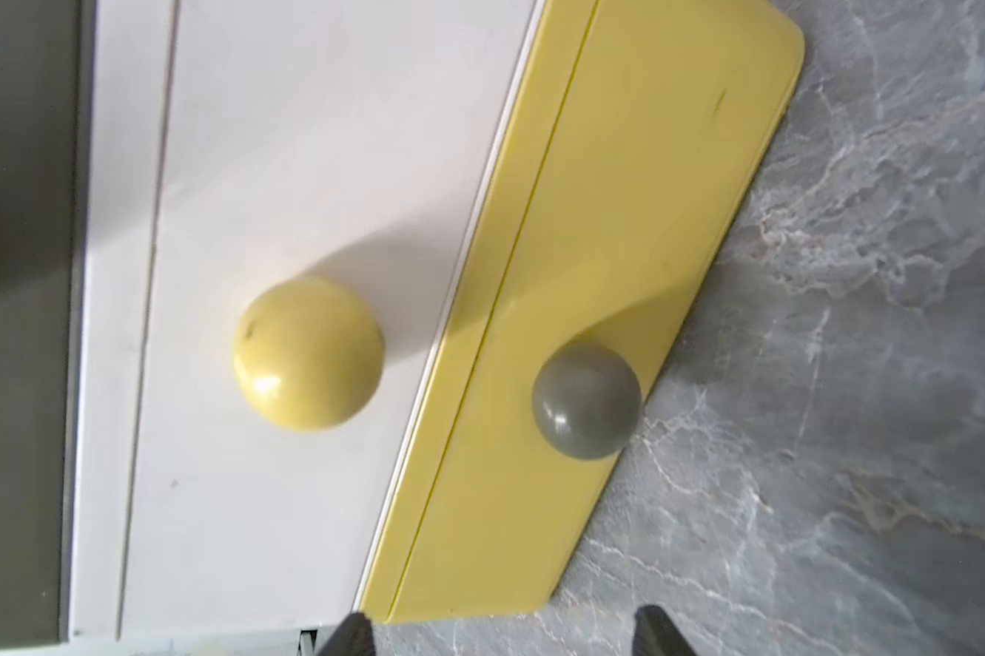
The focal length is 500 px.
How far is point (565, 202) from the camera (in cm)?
11.6
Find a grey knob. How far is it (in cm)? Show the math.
Location: (585, 402)
Edge pixels: (556, 450), (617, 354)
Size in the image = √((617 − 556)² + (450 − 354)²) = 114 px
True size ≈ 2.8 cm
Depth = focal length × true size ÷ size in the image = 500 × 2.8 ÷ 114 = 12.3 cm
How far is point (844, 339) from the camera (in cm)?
11.0
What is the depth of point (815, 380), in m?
0.11
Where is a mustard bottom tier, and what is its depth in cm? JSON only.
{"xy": [616, 234], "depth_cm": 12.5}
